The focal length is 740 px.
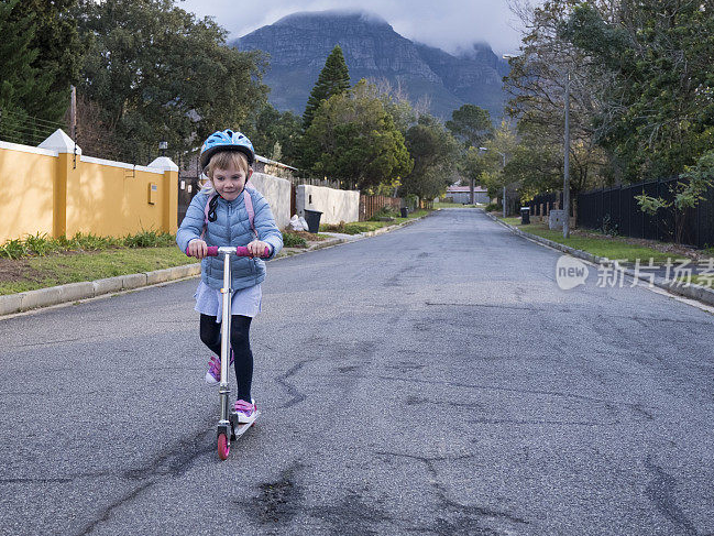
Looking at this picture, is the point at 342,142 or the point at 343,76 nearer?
the point at 342,142

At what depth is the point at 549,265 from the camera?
16516mm

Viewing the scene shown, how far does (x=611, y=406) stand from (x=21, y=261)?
10128 millimetres

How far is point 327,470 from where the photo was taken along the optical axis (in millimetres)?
3612

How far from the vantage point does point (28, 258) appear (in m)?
12.7

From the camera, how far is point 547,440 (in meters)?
4.14

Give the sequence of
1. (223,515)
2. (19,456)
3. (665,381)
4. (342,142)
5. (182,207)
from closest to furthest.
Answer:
(223,515) → (19,456) → (665,381) → (182,207) → (342,142)

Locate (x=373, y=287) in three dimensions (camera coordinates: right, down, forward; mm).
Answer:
(255, 306, 11505)

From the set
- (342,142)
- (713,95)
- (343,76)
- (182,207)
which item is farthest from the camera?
(343,76)

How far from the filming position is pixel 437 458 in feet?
12.5

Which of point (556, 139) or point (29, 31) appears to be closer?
point (29, 31)

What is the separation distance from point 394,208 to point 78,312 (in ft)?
203

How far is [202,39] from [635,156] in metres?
22.6

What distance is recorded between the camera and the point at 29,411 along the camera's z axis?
15.2 feet

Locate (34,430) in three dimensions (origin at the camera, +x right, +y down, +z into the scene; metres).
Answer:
(-1.83, 0.92, 4.23)

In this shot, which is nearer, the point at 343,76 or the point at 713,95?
the point at 713,95

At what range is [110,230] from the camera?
1717cm

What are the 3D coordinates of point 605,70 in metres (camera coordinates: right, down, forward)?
(8.77, -6.95, 26.26)

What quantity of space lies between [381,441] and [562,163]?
34824 mm

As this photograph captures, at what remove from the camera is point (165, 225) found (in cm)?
2025

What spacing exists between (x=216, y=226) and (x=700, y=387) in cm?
376

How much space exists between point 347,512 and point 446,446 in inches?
41.2

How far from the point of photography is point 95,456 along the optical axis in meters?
3.80
